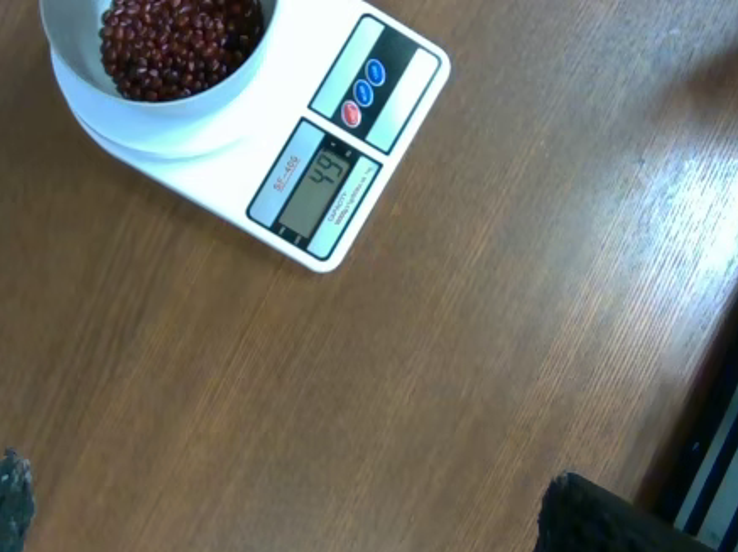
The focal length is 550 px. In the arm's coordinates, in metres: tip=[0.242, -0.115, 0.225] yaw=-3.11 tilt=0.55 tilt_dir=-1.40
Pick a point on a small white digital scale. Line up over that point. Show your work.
Small white digital scale: pixel (284, 161)
Where the gripper would land: (326, 397)
Gap right in the image ≈ -0.025 m
Gap up in the image ≈ 0.138 m
Image right, in the arm's axes = (cos(yaw), sin(yaw)) = (cos(-3.11), sin(-3.11)) = (-1.000, -0.032)
Image up, in the arm's axes = (-sin(yaw), cos(yaw)) = (0.032, -1.000)
Move = gap right × image right + gap up × image up = -0.025 × (-1.000, -0.032) + 0.138 × (0.032, -1.000) = (0.029, -0.137) m
Goal = tip + move = (0.242, -0.115) + (0.029, -0.137) = (0.271, -0.252) m
Distance to move = √(0.029² + (-0.137)²) = 0.140 m
Lined up before moving (within 0.02 m)? 0.140 ≥ 0.02, so no
